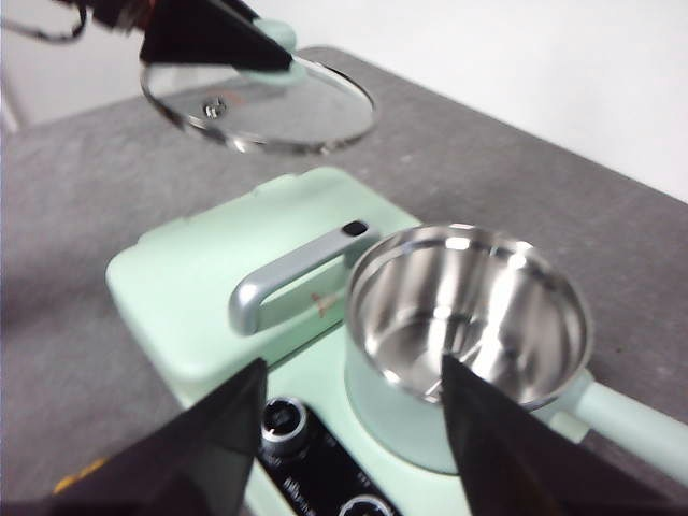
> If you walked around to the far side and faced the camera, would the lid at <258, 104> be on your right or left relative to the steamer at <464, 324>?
right
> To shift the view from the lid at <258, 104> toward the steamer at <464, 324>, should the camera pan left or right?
right
